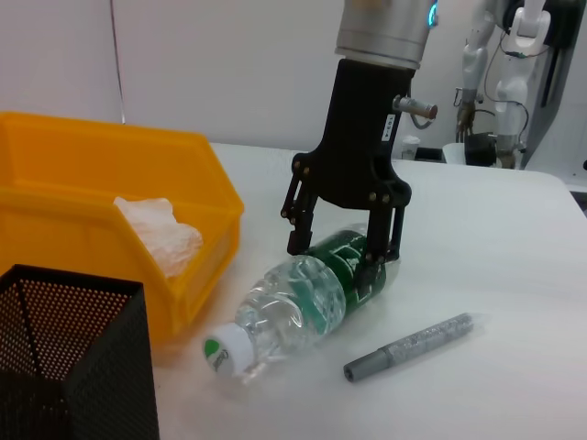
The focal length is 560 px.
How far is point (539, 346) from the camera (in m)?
0.418
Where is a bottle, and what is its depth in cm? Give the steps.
Position in the image: (304, 297)
Edges: (272, 269), (314, 343)
Span in the image = sqrt((314 - 272)^2 + (343 - 269)^2) = 85 px
Physical span: about 5.7 cm
Depth = focal length * physical span / span in the image = 560 * 5.7 / 85 = 37.6 cm
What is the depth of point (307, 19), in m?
0.712
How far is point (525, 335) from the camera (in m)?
0.429
